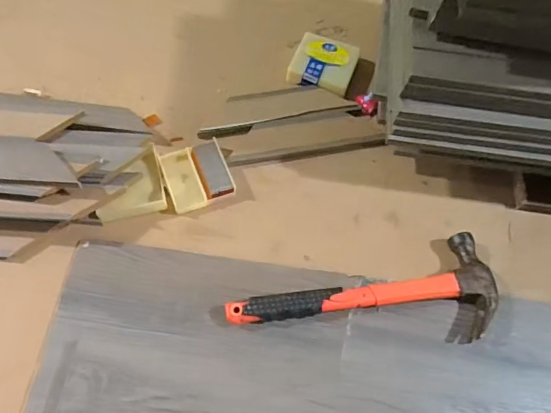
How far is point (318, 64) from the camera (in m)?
0.529
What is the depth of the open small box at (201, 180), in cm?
47.4
